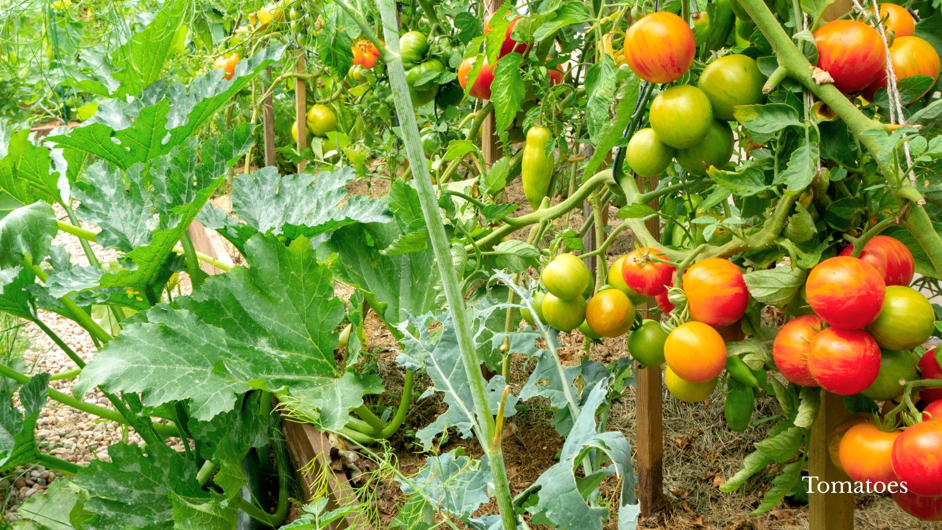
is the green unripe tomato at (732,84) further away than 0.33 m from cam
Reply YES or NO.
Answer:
YES.
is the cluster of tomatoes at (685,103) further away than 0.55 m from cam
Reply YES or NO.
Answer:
YES.
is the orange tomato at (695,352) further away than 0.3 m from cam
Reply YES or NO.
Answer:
YES.
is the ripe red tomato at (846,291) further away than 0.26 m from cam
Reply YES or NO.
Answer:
YES.
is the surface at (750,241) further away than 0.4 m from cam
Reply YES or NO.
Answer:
YES.
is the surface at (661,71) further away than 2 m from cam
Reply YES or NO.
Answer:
NO.
